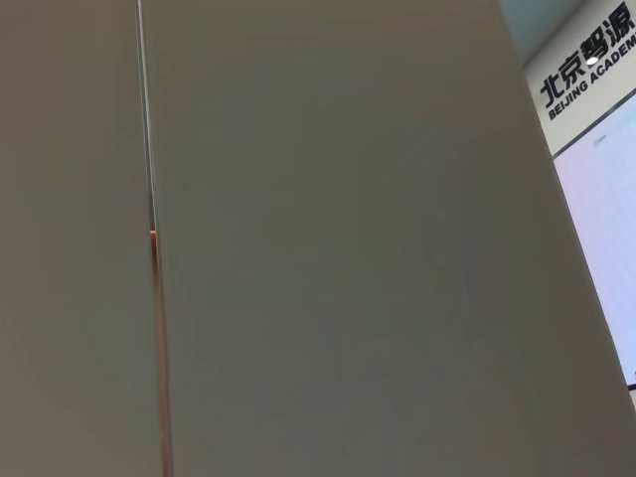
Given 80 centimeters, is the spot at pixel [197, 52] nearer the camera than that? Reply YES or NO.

YES

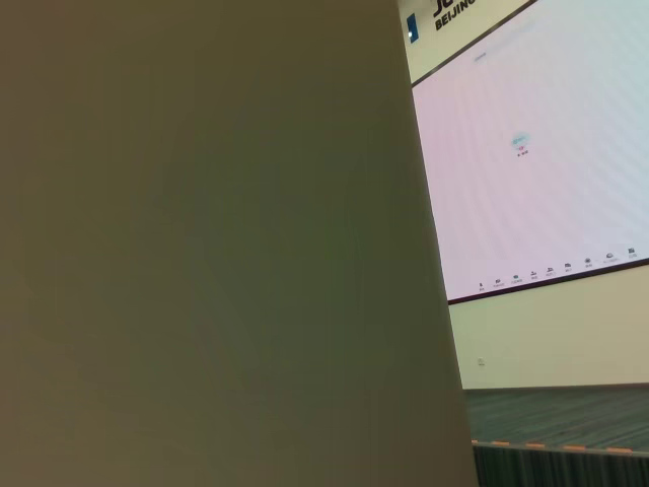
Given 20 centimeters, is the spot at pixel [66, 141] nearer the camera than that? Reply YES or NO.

NO

